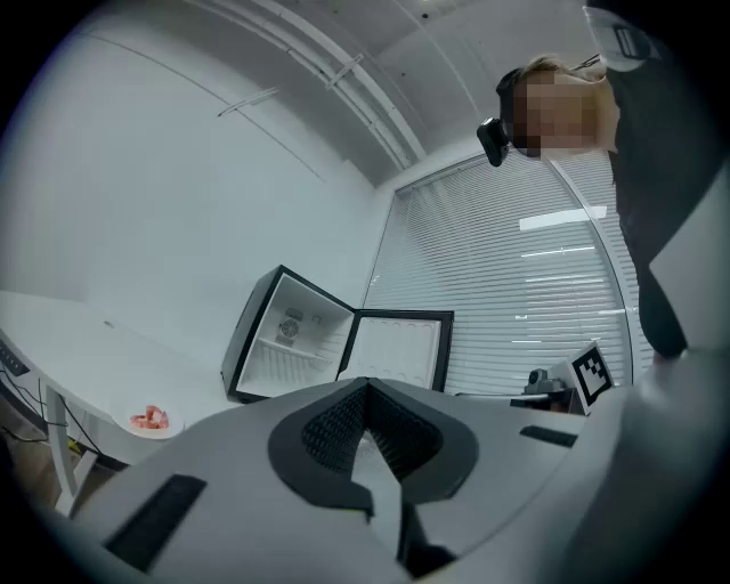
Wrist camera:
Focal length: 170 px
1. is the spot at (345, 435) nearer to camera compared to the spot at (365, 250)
yes
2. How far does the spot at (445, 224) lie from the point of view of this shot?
34.7 inches.
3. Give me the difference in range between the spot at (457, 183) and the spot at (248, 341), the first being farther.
About 20.1 inches further away.
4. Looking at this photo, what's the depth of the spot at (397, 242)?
Depth: 41.2 inches.
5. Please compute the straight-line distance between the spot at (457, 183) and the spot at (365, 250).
I'd say 31.7 inches.
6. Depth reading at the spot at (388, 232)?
Close to 45.5 inches.
